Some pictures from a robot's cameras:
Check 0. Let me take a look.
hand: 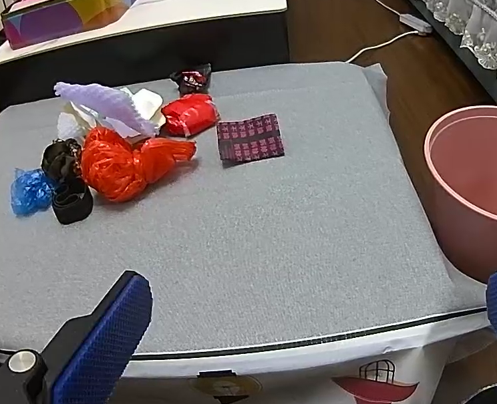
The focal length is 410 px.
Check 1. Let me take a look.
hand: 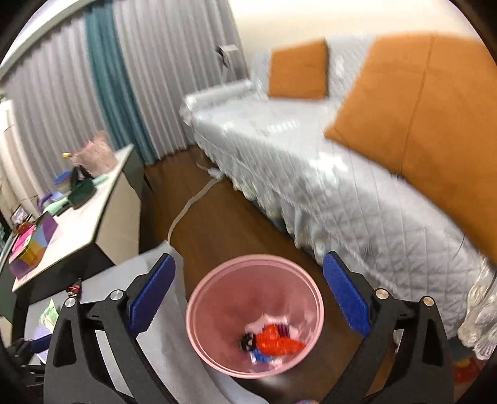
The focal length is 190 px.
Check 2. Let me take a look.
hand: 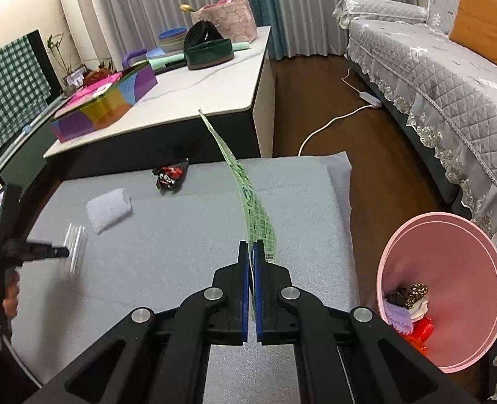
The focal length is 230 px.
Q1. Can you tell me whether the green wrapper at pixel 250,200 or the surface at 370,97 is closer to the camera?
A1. the green wrapper at pixel 250,200

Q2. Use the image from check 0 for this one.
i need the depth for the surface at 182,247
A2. 0.410 m

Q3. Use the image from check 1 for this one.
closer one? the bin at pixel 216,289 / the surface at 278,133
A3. the bin at pixel 216,289

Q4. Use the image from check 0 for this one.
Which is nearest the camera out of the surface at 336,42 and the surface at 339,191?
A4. the surface at 339,191

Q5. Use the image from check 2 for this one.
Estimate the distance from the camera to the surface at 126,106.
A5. 0.441 m

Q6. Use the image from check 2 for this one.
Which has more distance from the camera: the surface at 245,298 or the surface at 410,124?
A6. the surface at 410,124

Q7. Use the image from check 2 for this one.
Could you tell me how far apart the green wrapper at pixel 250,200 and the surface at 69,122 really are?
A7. 0.535 m

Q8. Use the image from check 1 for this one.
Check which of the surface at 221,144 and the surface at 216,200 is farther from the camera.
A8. the surface at 216,200

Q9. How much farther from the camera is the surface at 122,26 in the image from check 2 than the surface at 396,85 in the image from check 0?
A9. 0.444 m

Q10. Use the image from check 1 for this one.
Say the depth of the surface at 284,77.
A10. 1.015 m

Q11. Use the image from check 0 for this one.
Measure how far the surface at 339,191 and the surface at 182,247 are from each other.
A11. 0.173 m

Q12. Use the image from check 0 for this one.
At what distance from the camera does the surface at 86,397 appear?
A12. 0.079 m

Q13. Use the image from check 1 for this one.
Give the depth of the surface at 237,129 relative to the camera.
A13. 0.703 m

